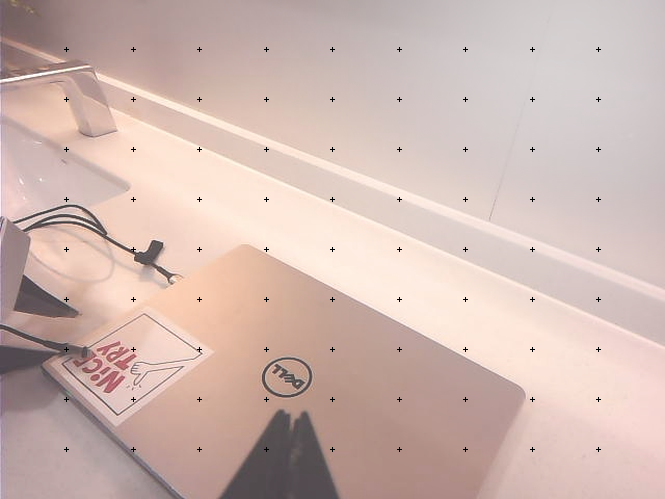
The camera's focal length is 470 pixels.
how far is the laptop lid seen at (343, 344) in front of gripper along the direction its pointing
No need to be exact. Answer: 247 millimetres.
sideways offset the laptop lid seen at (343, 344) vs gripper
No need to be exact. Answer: Right 8 millimetres.
